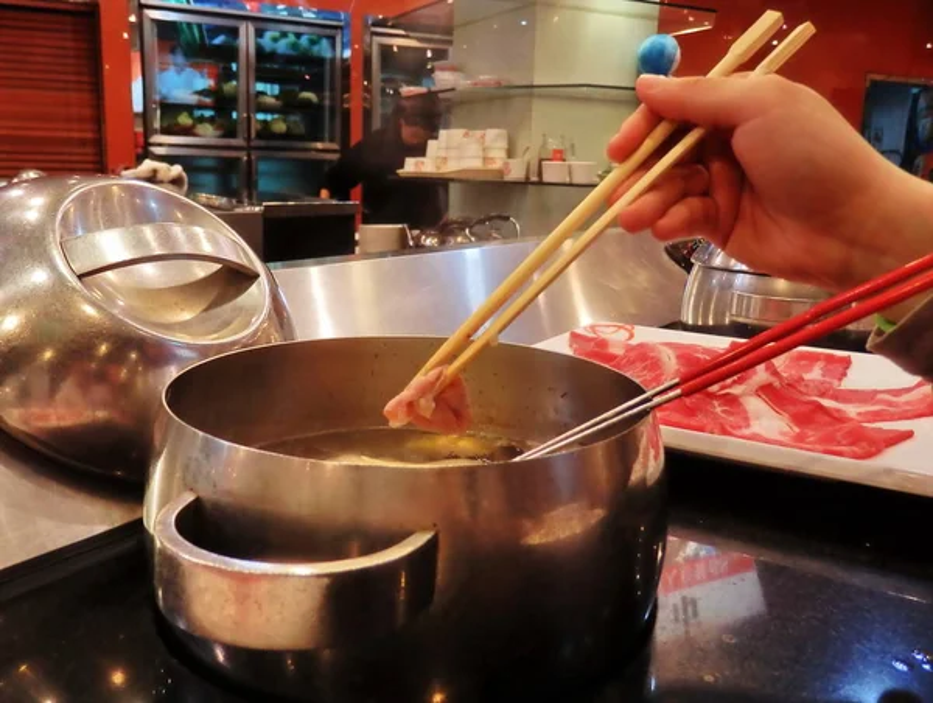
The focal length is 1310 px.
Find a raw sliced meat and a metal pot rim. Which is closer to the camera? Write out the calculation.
Raw sliced meat: pixel (431, 405), depth ~ 52.3 cm
Metal pot rim: pixel (367, 465), depth ~ 41.0 cm
Comparison: 41.0 < 52.3
Closer: metal pot rim
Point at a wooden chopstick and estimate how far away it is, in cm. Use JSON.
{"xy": [613, 212], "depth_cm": 55.5}
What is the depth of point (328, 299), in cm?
78.5
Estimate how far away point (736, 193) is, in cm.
68.3
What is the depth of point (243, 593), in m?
0.393
